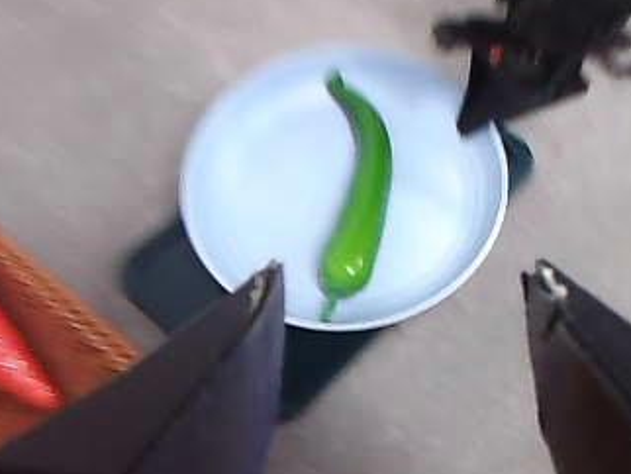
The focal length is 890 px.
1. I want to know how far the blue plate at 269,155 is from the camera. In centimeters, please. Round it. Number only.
64
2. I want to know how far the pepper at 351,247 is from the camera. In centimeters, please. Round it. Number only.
56
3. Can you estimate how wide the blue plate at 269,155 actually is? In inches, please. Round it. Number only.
9
